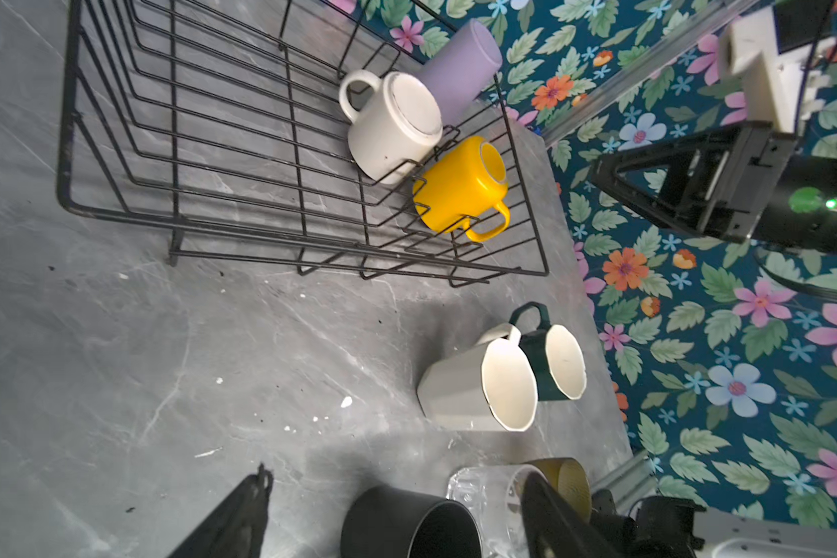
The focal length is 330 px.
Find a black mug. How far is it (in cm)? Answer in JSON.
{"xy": [408, 537], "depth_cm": 24.6}
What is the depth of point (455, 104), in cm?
43.2
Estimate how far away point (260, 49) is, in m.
0.386
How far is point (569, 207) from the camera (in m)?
0.840
